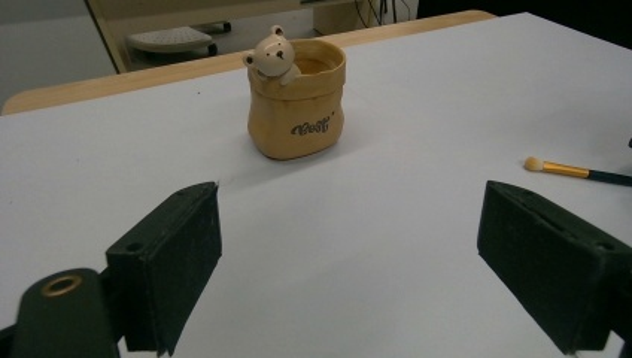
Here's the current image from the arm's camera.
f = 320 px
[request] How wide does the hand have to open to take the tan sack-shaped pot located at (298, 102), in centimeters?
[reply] around 7.3 centimeters
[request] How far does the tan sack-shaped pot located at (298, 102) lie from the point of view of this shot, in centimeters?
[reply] around 24.6 centimeters
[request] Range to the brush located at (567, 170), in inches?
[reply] around 10.7 inches
